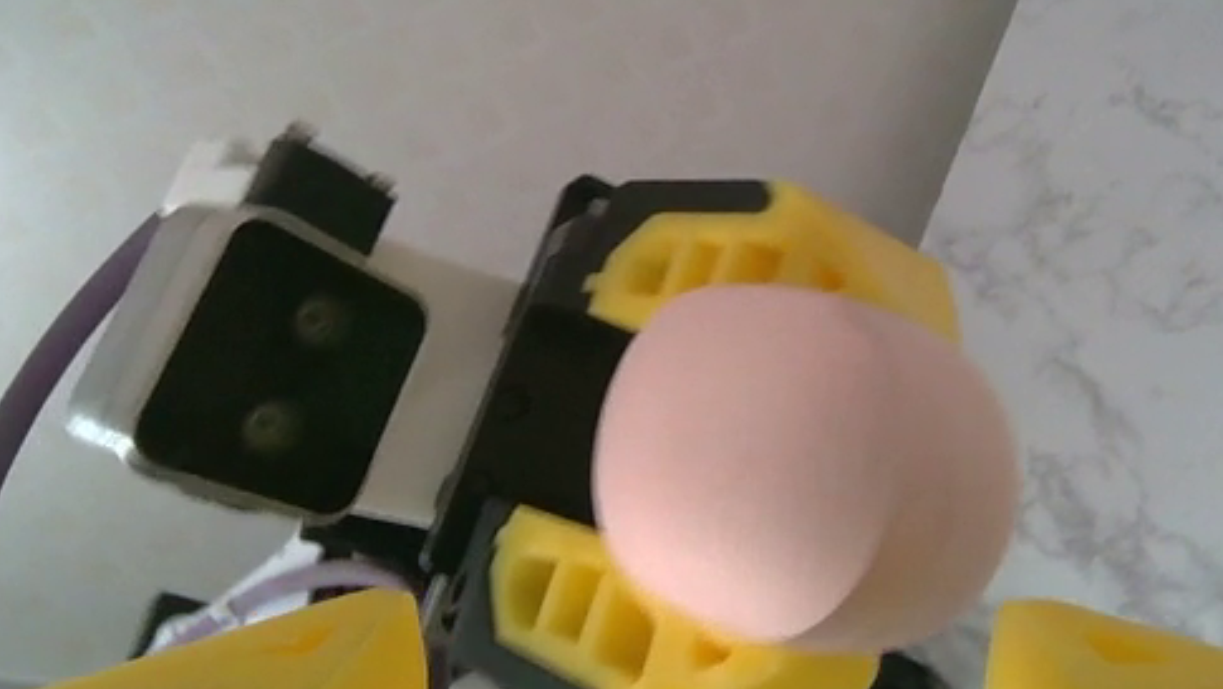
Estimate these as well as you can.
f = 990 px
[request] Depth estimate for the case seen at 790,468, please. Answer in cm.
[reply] 10.3
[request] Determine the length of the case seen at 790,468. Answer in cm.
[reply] 5.4
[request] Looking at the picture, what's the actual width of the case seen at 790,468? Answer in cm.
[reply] 3.7
